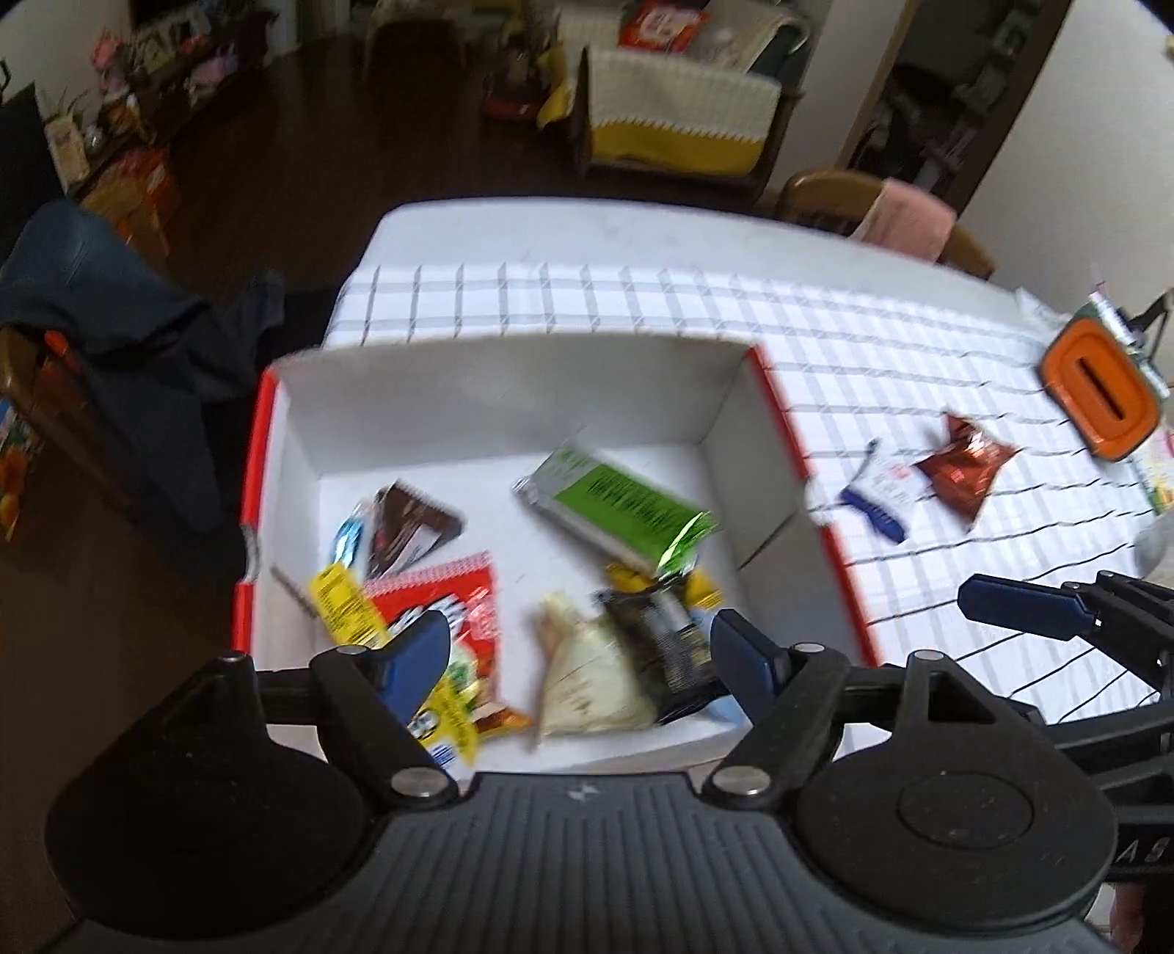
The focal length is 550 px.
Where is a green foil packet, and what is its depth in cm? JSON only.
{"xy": [642, 525], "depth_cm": 31.4}
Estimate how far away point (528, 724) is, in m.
0.283
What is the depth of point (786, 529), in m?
0.293
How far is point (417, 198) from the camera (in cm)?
168.1
